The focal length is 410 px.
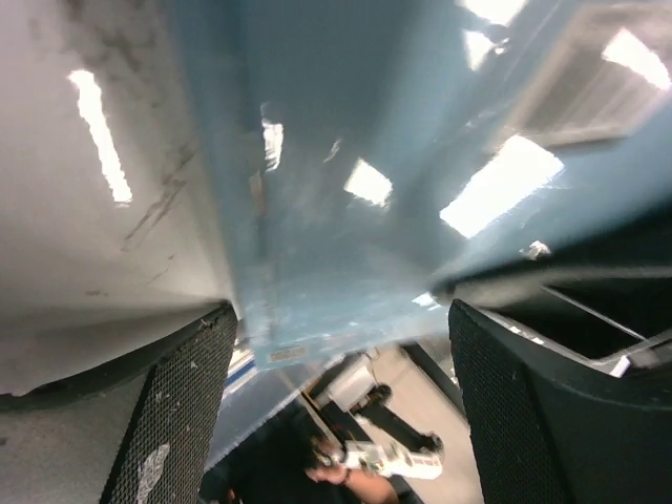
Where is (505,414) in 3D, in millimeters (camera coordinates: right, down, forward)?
(37, 36, 93)

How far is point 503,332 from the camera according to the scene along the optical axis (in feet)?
0.355

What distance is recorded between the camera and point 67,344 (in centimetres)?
9.3

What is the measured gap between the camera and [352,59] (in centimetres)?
6.4

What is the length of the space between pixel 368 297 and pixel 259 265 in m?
0.061

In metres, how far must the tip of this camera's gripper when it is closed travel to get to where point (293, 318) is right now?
0.033

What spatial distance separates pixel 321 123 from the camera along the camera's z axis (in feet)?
0.246

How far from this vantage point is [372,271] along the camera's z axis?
14.6 centimetres

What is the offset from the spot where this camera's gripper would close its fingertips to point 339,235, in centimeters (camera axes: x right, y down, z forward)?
(0.1, -2.4, -3.3)

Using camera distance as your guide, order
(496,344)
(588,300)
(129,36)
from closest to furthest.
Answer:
(129,36) < (496,344) < (588,300)

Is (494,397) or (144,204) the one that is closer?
(144,204)

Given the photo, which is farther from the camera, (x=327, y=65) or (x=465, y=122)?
(x=465, y=122)

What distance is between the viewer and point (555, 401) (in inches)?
2.78

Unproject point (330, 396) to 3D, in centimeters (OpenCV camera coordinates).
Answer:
(-2.5, 30.1, 86.9)

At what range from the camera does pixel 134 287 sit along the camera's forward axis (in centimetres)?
9.5

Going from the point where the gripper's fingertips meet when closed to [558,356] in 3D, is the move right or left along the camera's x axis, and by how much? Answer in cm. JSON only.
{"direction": "right", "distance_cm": 5.1}

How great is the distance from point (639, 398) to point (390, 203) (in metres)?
0.065

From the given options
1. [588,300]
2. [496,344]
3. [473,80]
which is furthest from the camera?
[588,300]

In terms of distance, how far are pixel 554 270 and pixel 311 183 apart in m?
0.094

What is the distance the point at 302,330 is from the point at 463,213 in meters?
0.101

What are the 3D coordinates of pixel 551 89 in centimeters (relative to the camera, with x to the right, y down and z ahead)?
(4.2, -3.3, 8.2)

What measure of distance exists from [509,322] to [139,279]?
135 millimetres

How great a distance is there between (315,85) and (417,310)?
0.504ft

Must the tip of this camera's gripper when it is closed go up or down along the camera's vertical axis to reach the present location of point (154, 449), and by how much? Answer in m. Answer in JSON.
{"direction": "down", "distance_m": 0.024}

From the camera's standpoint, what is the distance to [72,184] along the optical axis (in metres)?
0.061

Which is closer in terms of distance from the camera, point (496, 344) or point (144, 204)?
point (144, 204)

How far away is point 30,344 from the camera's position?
0.274 feet
